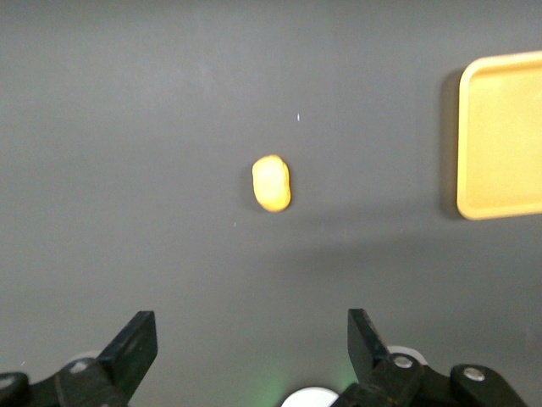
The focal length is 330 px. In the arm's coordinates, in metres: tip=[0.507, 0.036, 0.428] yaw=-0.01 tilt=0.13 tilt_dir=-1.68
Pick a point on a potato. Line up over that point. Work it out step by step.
Potato: at (272, 183)
Going straight down, the gripper lands at: (270, 192)
Offset right in the picture ≈ 0.003 m
Offset up in the picture ≈ 0.015 m
Picture right, in the arm's axes = (cos(yaw), sin(yaw)) = (cos(-0.01), sin(-0.01)) = (1.000, -0.010)
Picture up, in the arm's axes = (-sin(yaw), cos(yaw)) = (0.010, 1.000)
Move = offset right × picture right + offset up × picture up = 0.003 × (1.000, -0.010) + 0.015 × (0.010, 1.000) = (0.003, 0.015) m
New position = tip + move = (0.507, 0.036) + (0.003, 0.015) = (0.510, 0.051) m
Length of the move = √(0.003² + 0.015²) = 0.015 m
Lined up before the move (within 0.02 m)? 0.015 < 0.02, so yes
